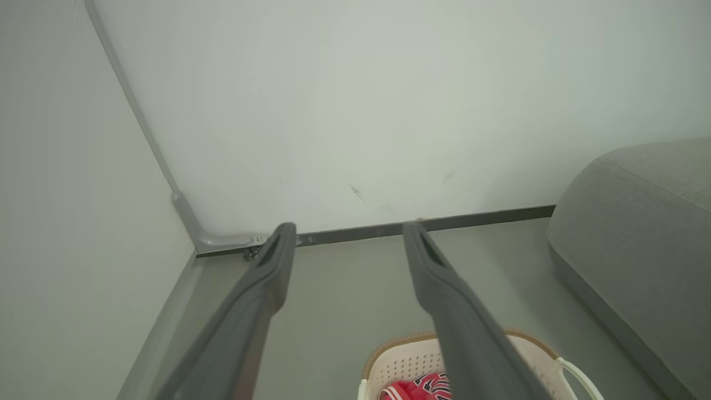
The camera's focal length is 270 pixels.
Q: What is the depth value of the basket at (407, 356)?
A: about 44.1 cm
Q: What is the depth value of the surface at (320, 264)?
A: about 80.3 cm
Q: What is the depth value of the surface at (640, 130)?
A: about 74.1 cm
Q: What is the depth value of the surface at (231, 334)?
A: about 6.3 cm
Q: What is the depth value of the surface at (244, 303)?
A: about 7.2 cm
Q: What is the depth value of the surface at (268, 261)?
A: about 8.6 cm
